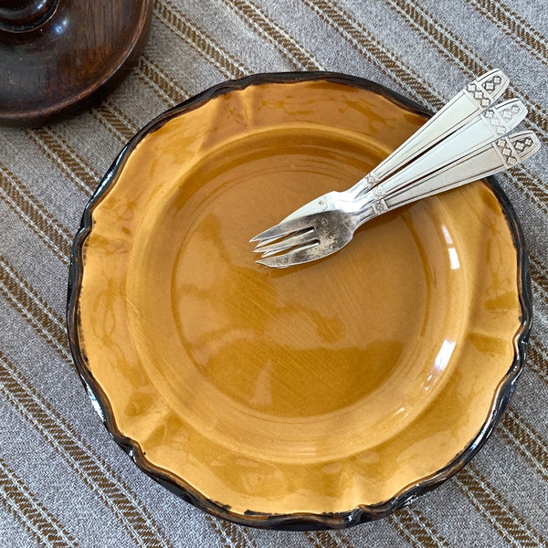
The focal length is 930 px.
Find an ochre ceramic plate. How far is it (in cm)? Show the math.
Position in the image: (291, 336)
Opposite edges: (109, 172), (478, 446)
Size in the image = √((478 − 109)² + (446 − 172)²) = 460 px
True size ≈ 21.3 cm
Depth = focal length × true size / size in the image = 930 × 21.3 / 460 = 43.1 cm
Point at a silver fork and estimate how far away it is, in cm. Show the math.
Position in the image: (383, 200)
Opposite edges: (259, 260), (536, 137)
Size in the image = √((536 − 259)² + (260 − 137)²) = 303 px
True size ≈ 13.8 cm
Depth = focal length × true size / size in the image = 930 × 13.8 / 303 = 42.4 cm
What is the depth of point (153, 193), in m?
0.430
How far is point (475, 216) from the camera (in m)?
0.424
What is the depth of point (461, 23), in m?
0.468
